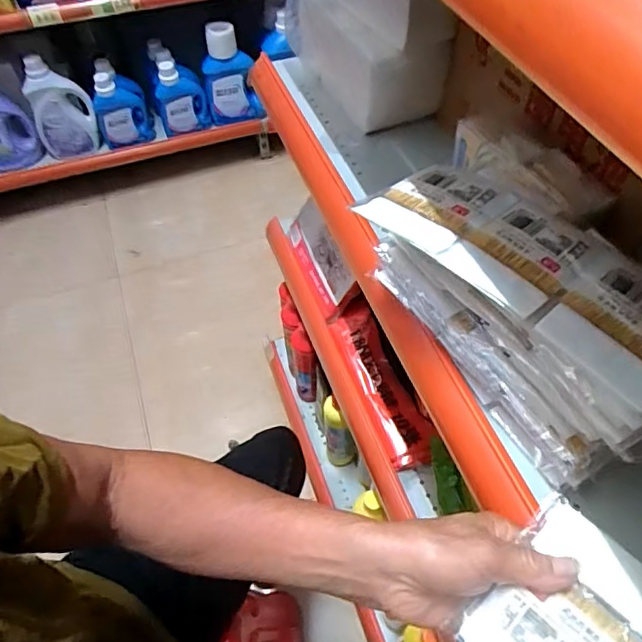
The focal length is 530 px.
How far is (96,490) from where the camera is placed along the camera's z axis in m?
0.33

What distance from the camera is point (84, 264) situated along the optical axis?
5.009 feet

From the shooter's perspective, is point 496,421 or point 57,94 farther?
point 57,94

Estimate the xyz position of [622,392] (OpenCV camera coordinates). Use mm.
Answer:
(160, 38, 282)

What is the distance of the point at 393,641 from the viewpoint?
0.84 meters

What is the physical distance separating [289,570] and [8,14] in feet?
4.77

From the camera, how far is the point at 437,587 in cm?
29.8

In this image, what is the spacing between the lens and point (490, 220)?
35.5 centimetres

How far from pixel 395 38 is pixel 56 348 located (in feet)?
4.21

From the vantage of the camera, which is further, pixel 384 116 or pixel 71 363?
pixel 71 363

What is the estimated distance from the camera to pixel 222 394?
1398 millimetres

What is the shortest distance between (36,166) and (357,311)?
4.170ft

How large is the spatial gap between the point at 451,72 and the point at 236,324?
0.99 m

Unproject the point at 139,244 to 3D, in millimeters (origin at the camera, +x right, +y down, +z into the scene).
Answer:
(-540, -228, 1580)

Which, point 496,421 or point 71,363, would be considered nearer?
point 496,421

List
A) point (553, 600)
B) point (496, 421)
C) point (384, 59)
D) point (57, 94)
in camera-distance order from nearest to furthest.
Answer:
1. point (553, 600)
2. point (496, 421)
3. point (384, 59)
4. point (57, 94)

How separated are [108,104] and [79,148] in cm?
15.4

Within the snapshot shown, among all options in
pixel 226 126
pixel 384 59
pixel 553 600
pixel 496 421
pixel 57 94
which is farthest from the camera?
pixel 226 126

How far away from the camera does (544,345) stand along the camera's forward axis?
303mm

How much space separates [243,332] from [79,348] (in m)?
0.46

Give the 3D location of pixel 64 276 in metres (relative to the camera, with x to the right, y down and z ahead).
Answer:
(-0.740, -0.129, 1.526)

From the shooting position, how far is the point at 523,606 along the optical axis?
299 mm

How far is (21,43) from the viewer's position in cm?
133.9
